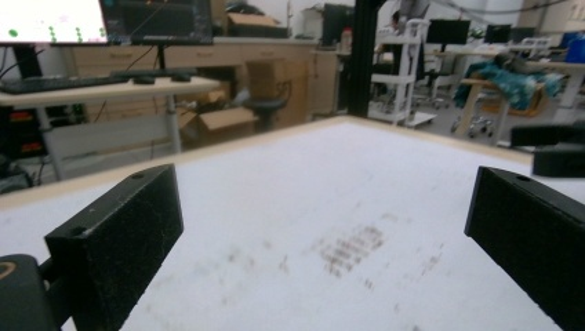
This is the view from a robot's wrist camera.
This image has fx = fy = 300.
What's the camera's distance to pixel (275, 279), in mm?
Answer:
212 millimeters.
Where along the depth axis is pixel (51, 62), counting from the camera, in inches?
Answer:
86.8 inches.
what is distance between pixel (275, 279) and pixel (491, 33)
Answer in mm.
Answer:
6061 millimeters.
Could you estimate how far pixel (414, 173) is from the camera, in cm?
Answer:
39.2 centimeters.
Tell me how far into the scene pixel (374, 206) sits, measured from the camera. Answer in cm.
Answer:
31.1 centimeters.
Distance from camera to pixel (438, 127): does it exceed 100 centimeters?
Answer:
Yes.
